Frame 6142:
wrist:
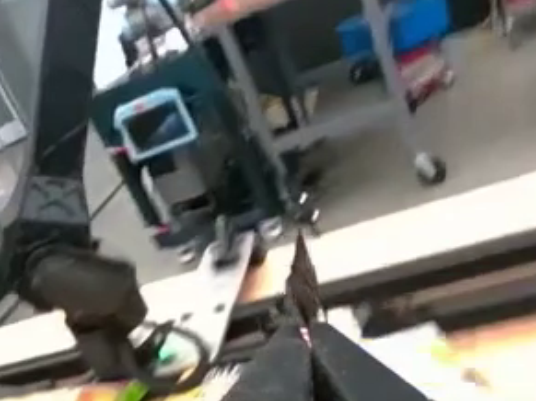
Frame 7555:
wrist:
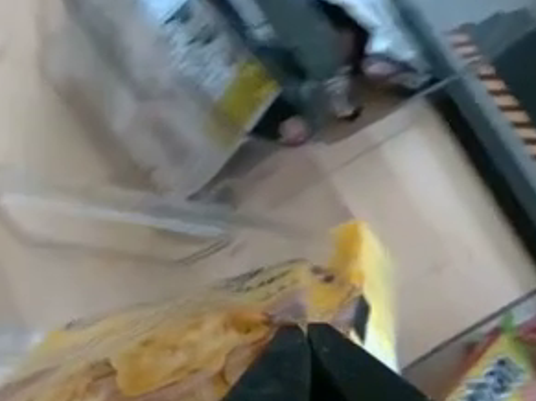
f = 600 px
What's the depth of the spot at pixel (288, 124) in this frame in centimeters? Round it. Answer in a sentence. Its depth is about 21 centimetres.
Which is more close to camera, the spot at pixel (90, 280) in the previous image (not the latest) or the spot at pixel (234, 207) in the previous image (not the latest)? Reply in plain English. the spot at pixel (90, 280) in the previous image (not the latest)
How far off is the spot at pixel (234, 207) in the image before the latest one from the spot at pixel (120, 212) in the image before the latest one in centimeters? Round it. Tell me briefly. About 135 centimetres.
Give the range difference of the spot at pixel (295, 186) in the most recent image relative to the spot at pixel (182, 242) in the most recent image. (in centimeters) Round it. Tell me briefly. Approximately 5 centimetres.
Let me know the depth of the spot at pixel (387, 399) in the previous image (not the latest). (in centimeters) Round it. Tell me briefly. Close to 7 centimetres.
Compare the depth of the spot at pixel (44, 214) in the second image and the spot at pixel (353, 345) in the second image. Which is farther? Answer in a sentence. The spot at pixel (44, 214) in the second image is the more distant one.
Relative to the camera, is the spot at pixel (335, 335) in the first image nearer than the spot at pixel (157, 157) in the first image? Yes.
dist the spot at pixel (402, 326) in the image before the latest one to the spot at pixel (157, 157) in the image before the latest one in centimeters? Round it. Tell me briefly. Around 235 centimetres.
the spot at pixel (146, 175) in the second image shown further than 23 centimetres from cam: Yes.
